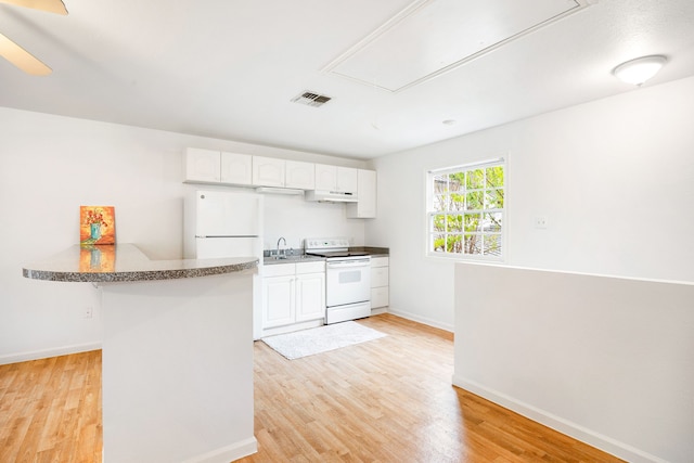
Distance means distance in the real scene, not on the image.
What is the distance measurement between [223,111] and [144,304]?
2237 millimetres

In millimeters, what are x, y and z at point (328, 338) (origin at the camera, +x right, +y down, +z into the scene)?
(-224, 1267, 3936)

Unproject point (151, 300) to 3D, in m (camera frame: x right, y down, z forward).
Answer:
(-0.97, 0.34, 1.65)

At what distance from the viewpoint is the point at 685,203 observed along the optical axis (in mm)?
2555

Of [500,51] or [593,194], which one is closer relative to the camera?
[500,51]

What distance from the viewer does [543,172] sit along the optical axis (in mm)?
3354

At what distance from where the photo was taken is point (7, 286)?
3258 millimetres

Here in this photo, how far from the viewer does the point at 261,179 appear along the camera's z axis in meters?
4.24

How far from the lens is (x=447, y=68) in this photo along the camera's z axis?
2.38m

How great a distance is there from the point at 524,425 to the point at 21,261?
183 inches

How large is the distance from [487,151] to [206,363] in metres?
3.54

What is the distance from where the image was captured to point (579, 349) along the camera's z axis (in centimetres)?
205

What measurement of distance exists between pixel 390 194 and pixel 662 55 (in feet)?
10.9

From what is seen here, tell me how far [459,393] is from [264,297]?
2.35 metres

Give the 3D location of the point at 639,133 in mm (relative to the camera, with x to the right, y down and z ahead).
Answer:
(2416, -807, 2756)

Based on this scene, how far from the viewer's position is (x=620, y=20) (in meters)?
1.83

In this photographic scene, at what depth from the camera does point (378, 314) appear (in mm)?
5074

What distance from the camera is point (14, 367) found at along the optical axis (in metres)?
3.17

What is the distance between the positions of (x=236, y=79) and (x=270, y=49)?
56 centimetres

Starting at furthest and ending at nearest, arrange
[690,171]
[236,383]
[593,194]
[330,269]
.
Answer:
[330,269]
[593,194]
[690,171]
[236,383]

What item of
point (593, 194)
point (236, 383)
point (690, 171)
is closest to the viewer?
point (236, 383)

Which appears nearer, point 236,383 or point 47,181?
point 236,383

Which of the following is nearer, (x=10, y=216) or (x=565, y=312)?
(x=565, y=312)
